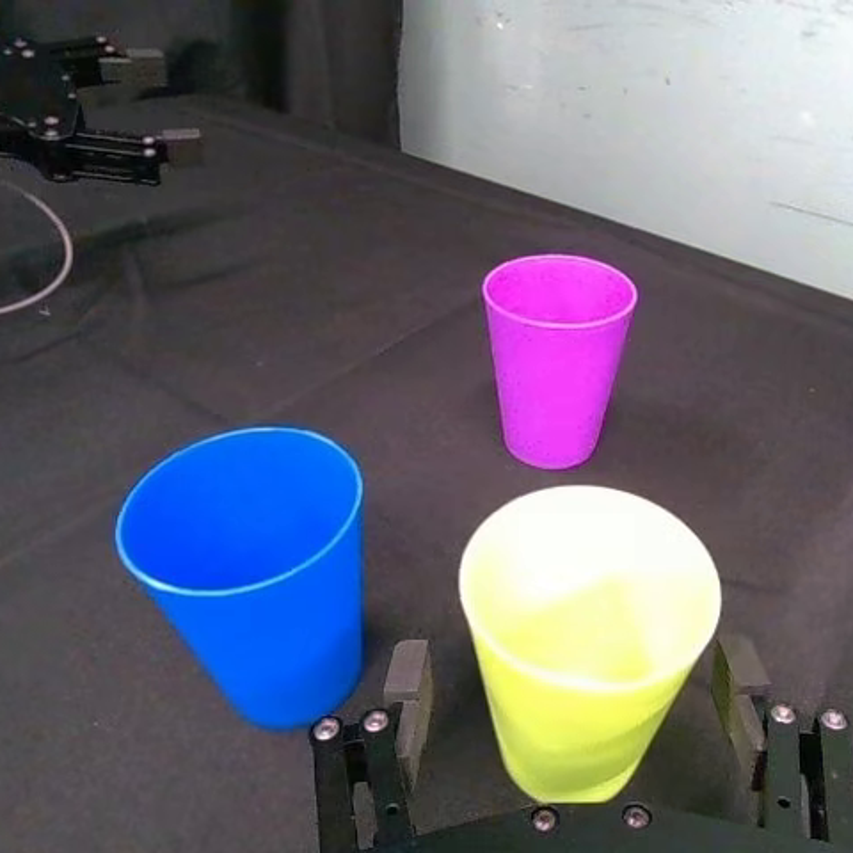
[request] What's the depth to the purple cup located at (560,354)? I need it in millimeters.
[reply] About 274 millimeters.
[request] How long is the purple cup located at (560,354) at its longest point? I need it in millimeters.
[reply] About 97 millimeters.
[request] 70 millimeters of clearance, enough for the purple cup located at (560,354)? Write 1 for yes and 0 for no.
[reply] 1
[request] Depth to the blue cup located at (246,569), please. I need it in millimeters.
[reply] About 237 millimeters.
